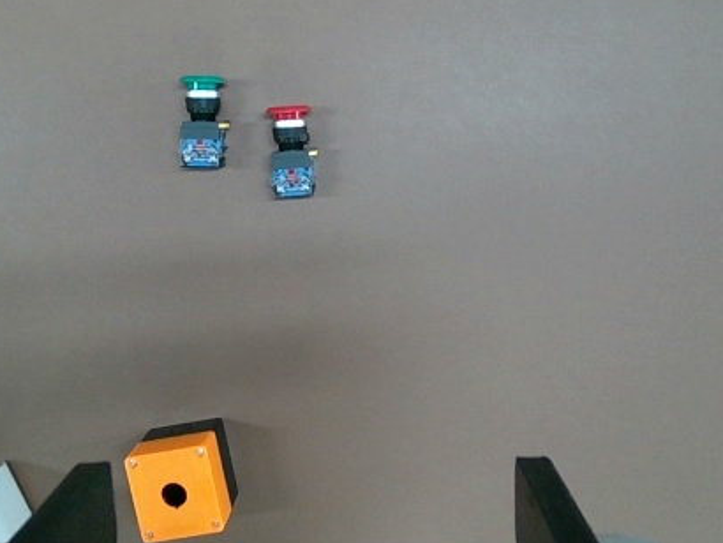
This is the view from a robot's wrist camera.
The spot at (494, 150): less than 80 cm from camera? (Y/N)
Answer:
Y
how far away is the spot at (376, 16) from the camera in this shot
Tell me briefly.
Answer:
58.0 cm or so.
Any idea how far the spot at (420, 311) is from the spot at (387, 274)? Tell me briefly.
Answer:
I get 4.6 cm.
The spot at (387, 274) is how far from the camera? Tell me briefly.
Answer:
Estimated at 61.9 cm.
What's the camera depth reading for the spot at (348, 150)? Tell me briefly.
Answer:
The camera is 60.1 cm from the spot at (348, 150).
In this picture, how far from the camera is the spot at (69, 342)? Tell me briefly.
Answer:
Maybe 63.6 cm.
